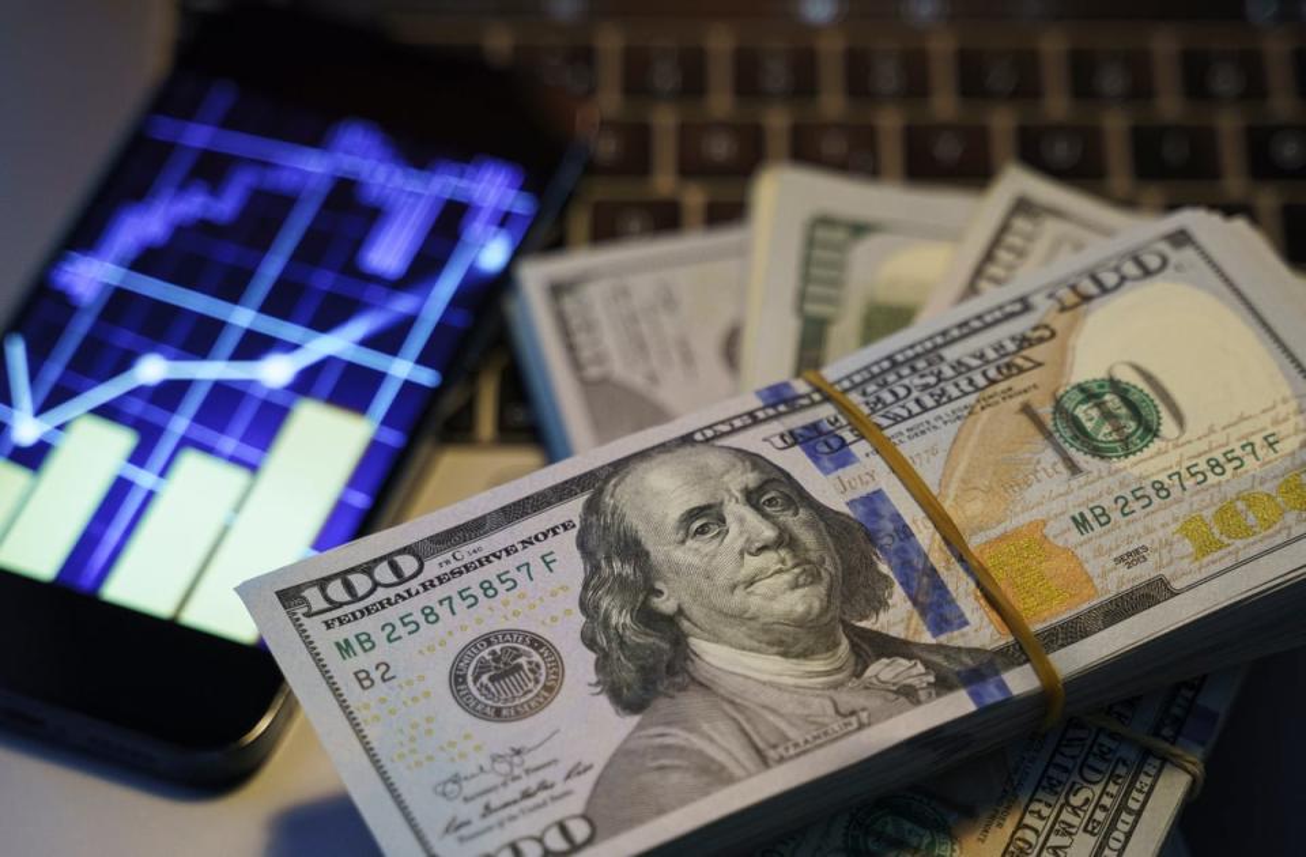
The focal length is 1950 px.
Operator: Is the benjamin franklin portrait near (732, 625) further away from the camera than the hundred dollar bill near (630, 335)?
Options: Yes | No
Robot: No
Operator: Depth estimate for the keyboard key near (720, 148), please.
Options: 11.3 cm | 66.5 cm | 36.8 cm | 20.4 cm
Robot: 36.8 cm
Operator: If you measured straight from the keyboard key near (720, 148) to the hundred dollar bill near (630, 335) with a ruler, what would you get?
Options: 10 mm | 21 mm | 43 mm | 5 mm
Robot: 43 mm
